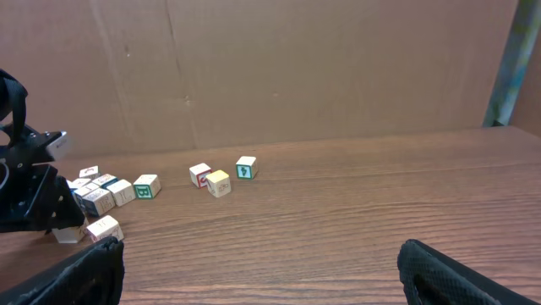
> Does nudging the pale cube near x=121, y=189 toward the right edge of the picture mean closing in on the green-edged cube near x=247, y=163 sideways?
Yes.
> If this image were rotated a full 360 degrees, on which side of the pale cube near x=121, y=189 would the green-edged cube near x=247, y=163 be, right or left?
Right.
